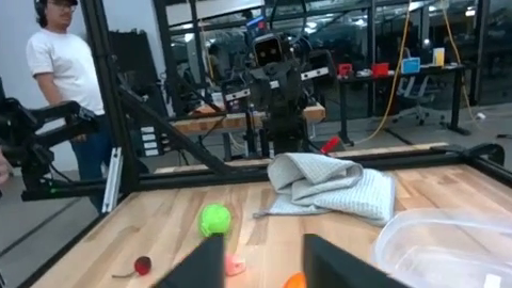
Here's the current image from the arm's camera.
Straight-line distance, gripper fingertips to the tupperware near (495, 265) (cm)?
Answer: Approximately 39.7 cm.
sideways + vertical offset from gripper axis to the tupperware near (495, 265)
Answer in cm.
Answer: Right by 27.6 cm, down by 15.9 cm.
